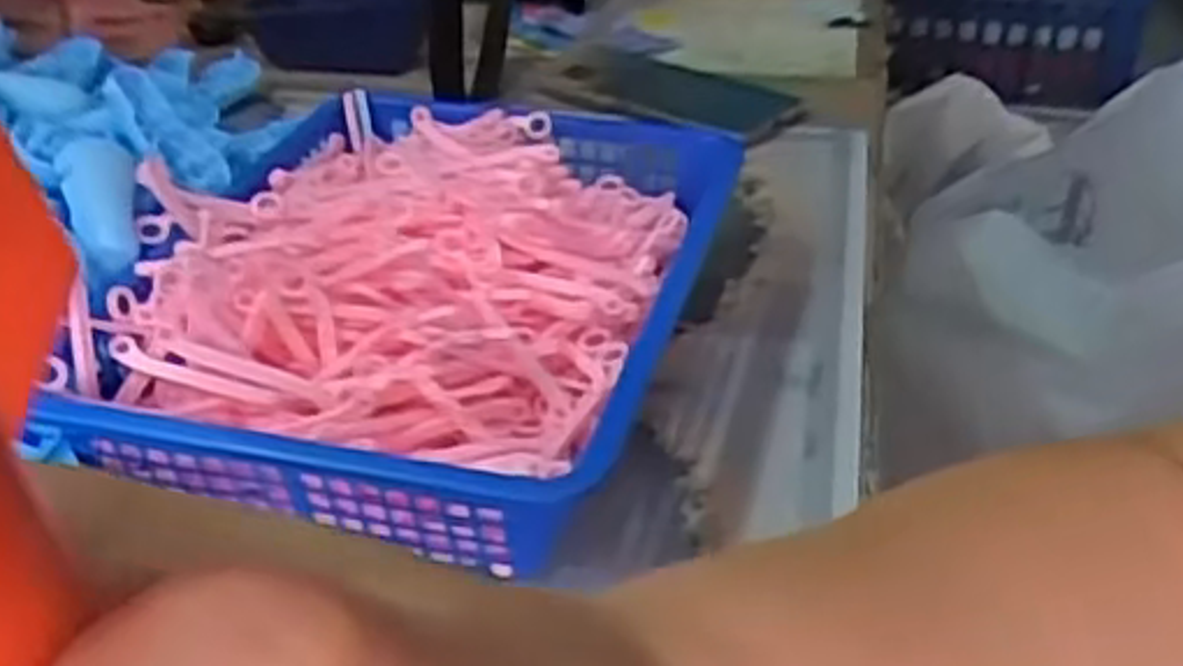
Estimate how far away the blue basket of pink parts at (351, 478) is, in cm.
57.2
